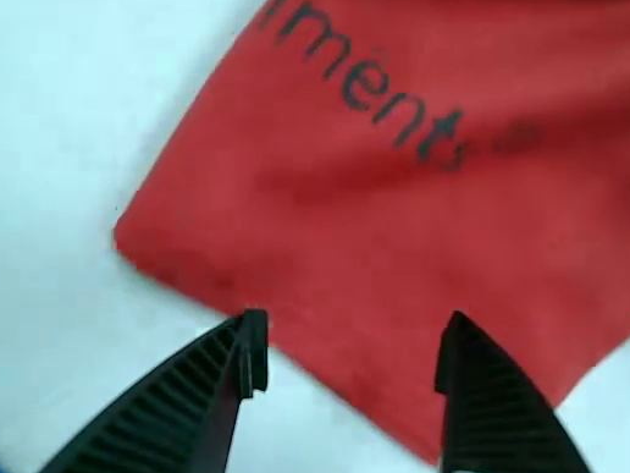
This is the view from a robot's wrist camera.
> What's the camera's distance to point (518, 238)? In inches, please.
about 7.0 in
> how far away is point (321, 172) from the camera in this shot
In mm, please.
about 174 mm
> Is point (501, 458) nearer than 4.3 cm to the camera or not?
no
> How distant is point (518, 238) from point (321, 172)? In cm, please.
about 6.6 cm
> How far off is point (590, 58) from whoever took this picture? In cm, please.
about 16.0 cm
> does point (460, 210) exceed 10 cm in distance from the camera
yes
